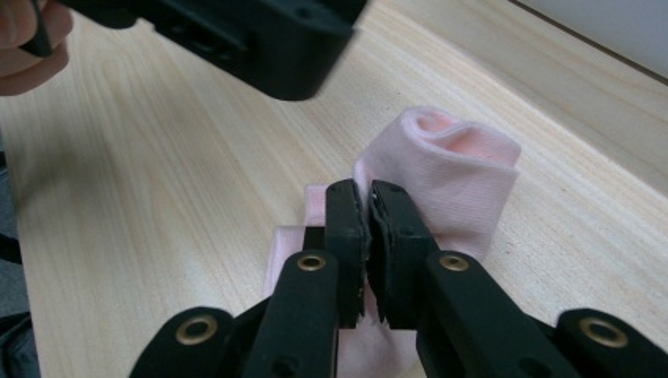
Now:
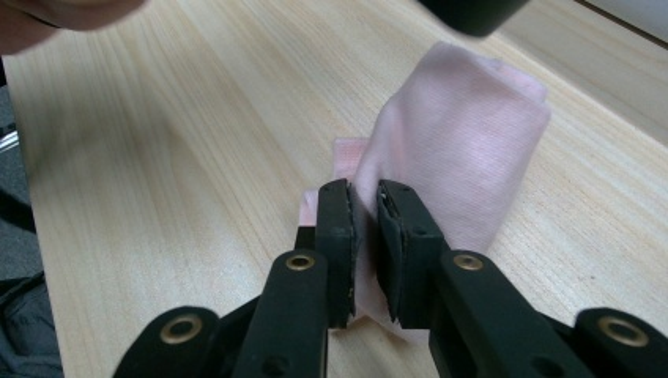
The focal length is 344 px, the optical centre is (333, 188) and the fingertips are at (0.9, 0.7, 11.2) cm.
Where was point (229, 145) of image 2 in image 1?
[206, 189]
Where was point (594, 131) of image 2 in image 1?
[567, 164]
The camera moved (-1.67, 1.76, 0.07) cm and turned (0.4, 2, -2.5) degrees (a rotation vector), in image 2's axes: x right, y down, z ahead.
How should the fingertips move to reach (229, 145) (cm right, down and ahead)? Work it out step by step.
In image 1: (206, 189)
Lens distortion: small
Corrected for the turn = (206, 189) rotated by (-0.4, -2, 2.5) degrees = (192, 186)
Shift in y = 186 - 145 = 41 px
Pixels from centre = 186 - 188 = -2 px
Depth = (focal length × move down - pixels from centre × move ahead) / shift = (344 × 1.76 - (-2) × 0.07) / 41 = (605.44 - (-0.14)) / 41 = 605.58 / 41 = 14.8 cm
Right of the camera = (x - centre x) × depth / focal length = (229 - 333) × 14.8 / 344 = -4.5 cm
Down from the camera = (y - centre y) × depth / focal length = (145 - 188) × 14.8 / 344 = -1.8 cm
Offset = (right, down, depth) - fingertips = (-4.5, -1.8, 14.8) - (0.9, 0.7, 11.2) = (-5.4, -2.5, 3.6) cm
Between the fingers? no
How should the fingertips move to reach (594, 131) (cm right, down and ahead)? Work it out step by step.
In image 1: (567, 164)
Lens distortion: small
Corrected for the turn = (567, 164) rotated by (-0.4, -2, 2.5) degrees = (551, 177)
Shift in y = 177 - 131 = 46 px
Pixels from centre = 177 - 188 = -11 px
Depth = (focal length × move down - pixels from centre × move ahead) / shift = (344 × 1.76 - (-11) × 0.07) / 46 = (605.44 - (-0.77)) / 46 = 606.21 / 46 = 13.2 cm
Right of the camera ≈ 10.2 cm
Down from the camera ≈ -2.2 cm
Offset = (right, down, depth) - fingertips = (10.2, -2.2, 13.2) - (0.9, 0.7, 11.2) = (9.3, -2.9, 2.0) cm
Between the fingers? no
